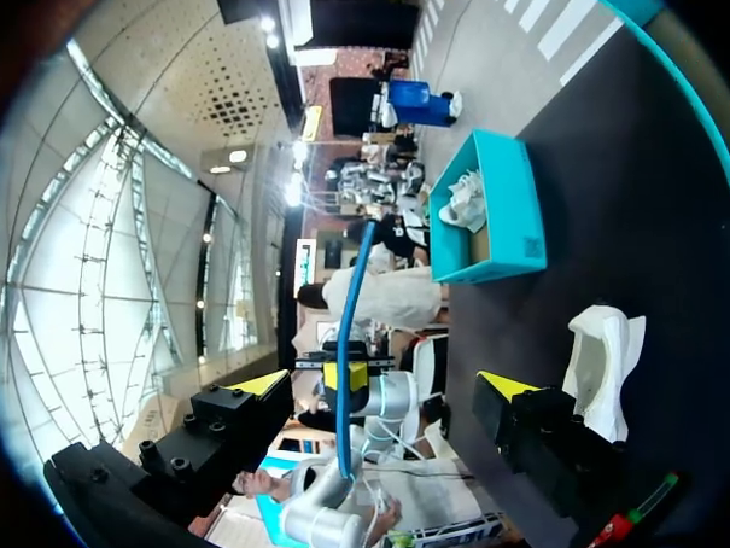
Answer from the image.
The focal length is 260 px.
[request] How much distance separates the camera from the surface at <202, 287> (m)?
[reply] 5.26
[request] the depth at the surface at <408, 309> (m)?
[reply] 1.60
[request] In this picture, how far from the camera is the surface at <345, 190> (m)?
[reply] 5.02
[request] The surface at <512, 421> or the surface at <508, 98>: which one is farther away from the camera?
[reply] surface at <508, 98>
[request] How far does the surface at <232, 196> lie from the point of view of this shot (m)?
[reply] 6.02
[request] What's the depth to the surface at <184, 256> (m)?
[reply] 4.65
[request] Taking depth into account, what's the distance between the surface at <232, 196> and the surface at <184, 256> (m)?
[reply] 2.22
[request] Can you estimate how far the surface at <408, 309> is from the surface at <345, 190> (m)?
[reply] 4.00
